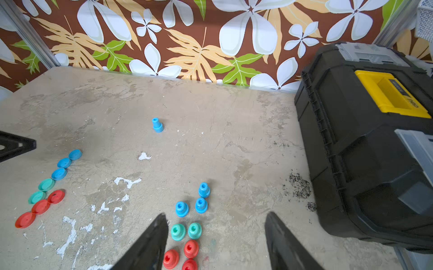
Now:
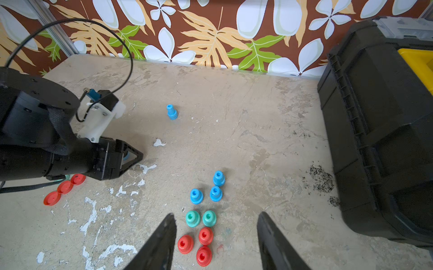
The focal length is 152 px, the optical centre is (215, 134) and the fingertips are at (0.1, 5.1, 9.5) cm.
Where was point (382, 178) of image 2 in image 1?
[347, 183]
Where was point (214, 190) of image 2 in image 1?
[199, 202]
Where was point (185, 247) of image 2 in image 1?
[170, 262]
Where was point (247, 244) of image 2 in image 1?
[232, 254]
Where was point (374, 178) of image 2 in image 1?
[341, 184]
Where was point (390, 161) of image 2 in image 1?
[353, 168]
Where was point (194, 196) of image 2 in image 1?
[179, 209]
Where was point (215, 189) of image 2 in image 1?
[200, 201]
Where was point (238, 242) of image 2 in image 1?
[223, 252]
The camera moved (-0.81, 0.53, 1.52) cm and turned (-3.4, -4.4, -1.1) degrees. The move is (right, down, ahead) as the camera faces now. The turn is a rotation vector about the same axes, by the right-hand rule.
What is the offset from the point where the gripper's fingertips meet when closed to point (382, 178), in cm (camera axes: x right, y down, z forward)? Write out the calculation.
In image 1: (347, 183)
Lens distortion: small
Without the rotation = (347, 183) rotated by (3.4, 4.4, 1.1) degrees = (365, 179)
Disparity in x = 365 − 382 = -17 px
Pixels from centre = 365 − 215 = 150 px
Depth = (focal length × move right − pixels from centre × move ahead) ÷ disparity = (152 × (-0.81) − 150 × 1.52) ÷ (-17) = (-123.12 − 228) ÷ (-17) = -351.12 ÷ (-17) = 20.7 cm
Right of the camera ≈ 22.8 cm
Down from the camera ≈ 5.6 cm
Offset = (right, down, depth) − fingertips = (22.8, 5.6, 20.7) − (0.1, 5.1, 9.5) = (22.7, 0.5, 11.2) cm
Would closing now pinch that exact spot? no
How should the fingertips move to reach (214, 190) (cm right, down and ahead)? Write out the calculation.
In image 1: (199, 202)
Lens distortion: small
Without the rotation = (199, 202) rotated by (3.4, 4.4, 1.1) degrees = (210, 191)
Disparity in x = 210 − 214 = -4 px, too small to triangulate
Depth ≈ 29.8 cm
Right of the camera ≈ -0.3 cm
Down from the camera ≈ 10.3 cm
Offset = (right, down, depth) − fingertips = (-0.3, 10.3, 29.8) − (0.1, 5.1, 9.5) = (-0.4, 5.2, 20.3) cm
Would closing now pinch that exact spot? no
